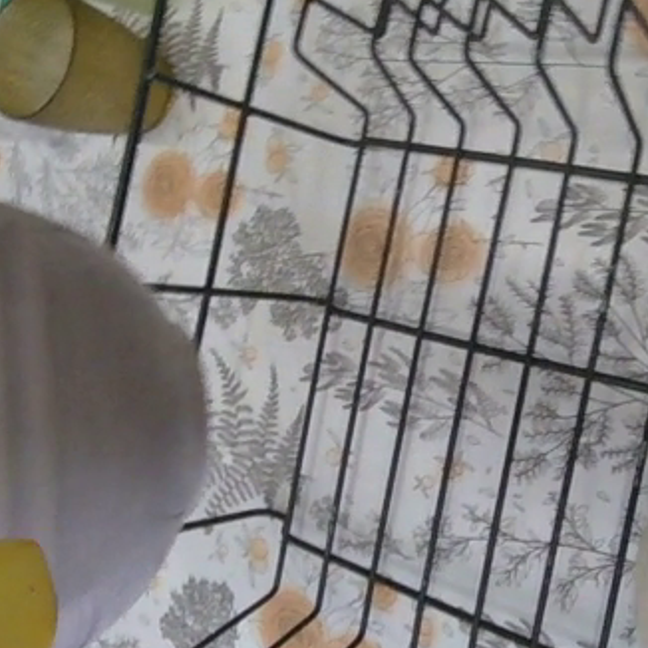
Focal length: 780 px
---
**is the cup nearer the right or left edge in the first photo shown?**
left

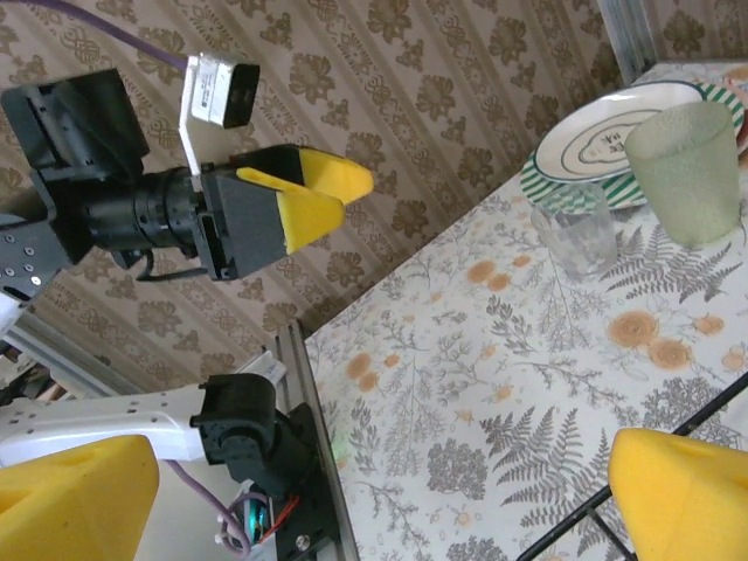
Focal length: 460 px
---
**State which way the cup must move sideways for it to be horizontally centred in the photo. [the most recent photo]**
left

